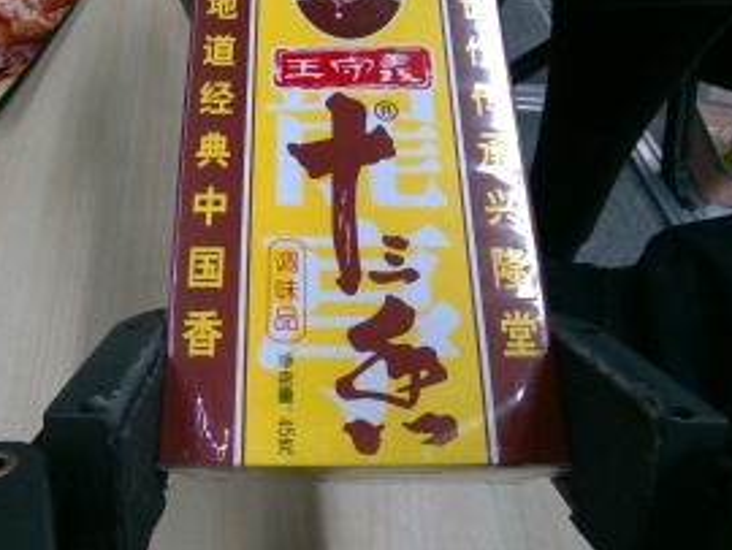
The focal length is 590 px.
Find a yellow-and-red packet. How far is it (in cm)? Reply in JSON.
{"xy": [359, 323], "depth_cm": 8.0}
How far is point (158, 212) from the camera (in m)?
0.213
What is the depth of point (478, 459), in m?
0.075
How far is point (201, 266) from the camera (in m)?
0.083
